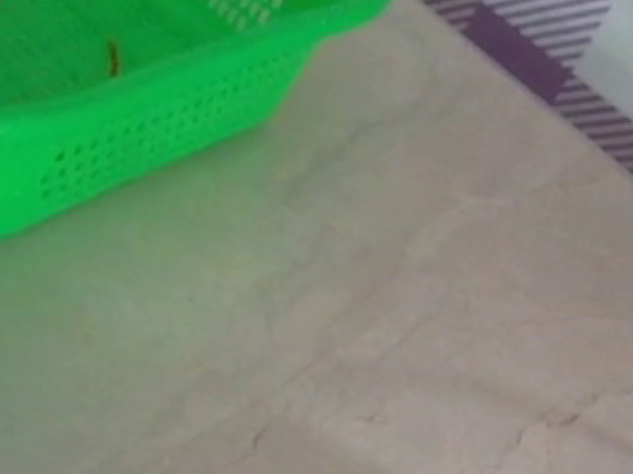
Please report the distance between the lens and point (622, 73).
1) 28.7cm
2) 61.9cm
2
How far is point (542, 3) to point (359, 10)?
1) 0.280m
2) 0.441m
1
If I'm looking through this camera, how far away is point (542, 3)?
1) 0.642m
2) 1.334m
1
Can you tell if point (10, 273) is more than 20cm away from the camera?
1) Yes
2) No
1
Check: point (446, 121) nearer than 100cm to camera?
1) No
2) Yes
2
